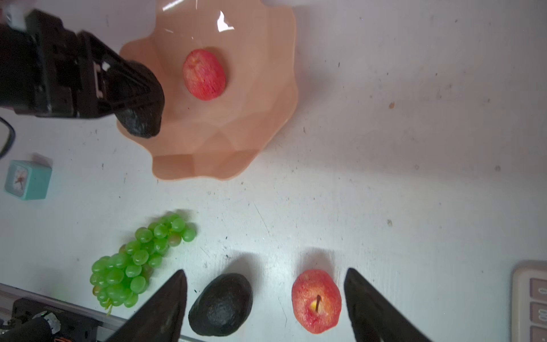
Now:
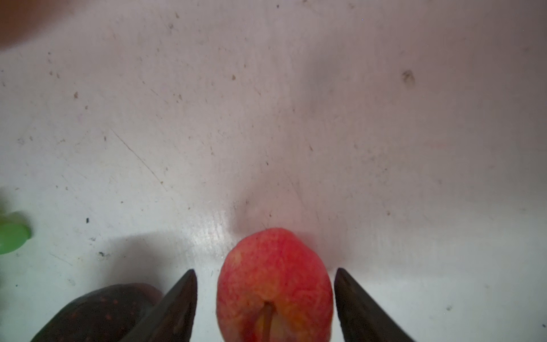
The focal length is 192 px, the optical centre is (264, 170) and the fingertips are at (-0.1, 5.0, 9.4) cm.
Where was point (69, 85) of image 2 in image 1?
[240, 178]
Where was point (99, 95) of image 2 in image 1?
[252, 186]
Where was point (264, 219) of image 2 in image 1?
[313, 264]
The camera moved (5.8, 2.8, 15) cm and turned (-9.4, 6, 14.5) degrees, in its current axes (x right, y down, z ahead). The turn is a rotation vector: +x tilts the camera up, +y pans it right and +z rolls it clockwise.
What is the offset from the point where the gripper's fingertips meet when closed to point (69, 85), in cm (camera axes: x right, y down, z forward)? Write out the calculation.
In image 1: (240, 178)
Lens distortion: small
Corrected for the turn = (240, 178) rotated by (9.4, -6, -14.5) degrees = (218, 155)
Disparity in x = 218 - 69 = 149 px
Pixels from centre = 218 - 264 = -46 px
Depth = (focal length * move right - pixels from centre * move ahead) / disparity = (192 * 5.8 - (-46) * 15) / 149 = (1113.6 - (-690)) / 149 = 1803.6 / 149 = 12.1 cm
Right of the camera: about -12.3 cm
Down from the camera: about -5.0 cm
From the fingertips = (right, down, depth) - fingertips = (-12.3, -5.0, 12.1) - (-0.1, 5.0, 9.4) = (-12.2, -10.0, 2.7) cm
If I closed now, would that point be between the fingertips? no
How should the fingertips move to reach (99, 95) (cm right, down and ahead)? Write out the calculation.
In image 1: (252, 186)
Lens distortion: small
Corrected for the turn = (252, 186) rotated by (9.4, -6, -14.5) degrees = (232, 160)
Disparity in x = 232 - 99 = 133 px
Pixels from centre = 232 - 264 = -32 px
Depth = (focal length * move right - pixels from centre * move ahead) / disparity = (192 * 5.8 - (-32) * 15) / 133 = (1113.6 - (-480)) / 133 = 1593.6 / 133 = 12.0 cm
Right of the camera: about -10.3 cm
Down from the camera: about -4.4 cm
From the fingertips = (right, down, depth) - fingertips = (-10.3, -4.4, 12.0) - (-0.1, 5.0, 9.4) = (-10.2, -9.4, 2.6) cm
If I closed now, would that point be between the fingertips? no
